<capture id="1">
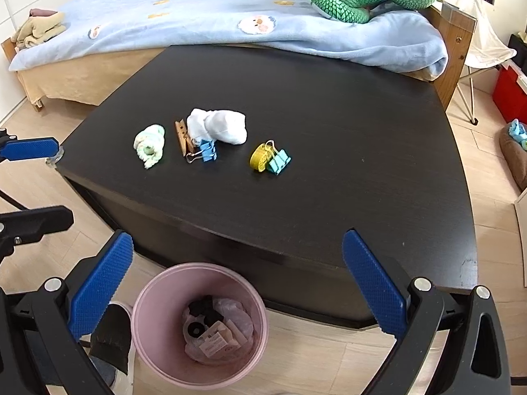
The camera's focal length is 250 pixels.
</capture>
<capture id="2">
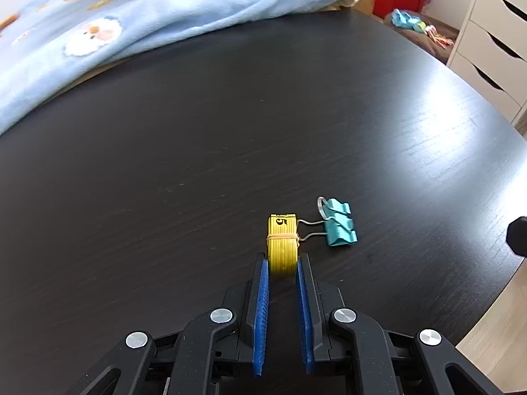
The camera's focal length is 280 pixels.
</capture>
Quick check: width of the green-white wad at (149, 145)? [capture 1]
Roughly 38 millimetres.
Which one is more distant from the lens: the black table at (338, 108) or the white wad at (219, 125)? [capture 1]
The black table.
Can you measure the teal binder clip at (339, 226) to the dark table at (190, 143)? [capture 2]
Roughly 121 millimetres.
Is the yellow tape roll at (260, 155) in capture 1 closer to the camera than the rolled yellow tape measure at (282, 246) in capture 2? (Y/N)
N.
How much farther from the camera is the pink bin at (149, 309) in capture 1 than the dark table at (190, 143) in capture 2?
167 millimetres.
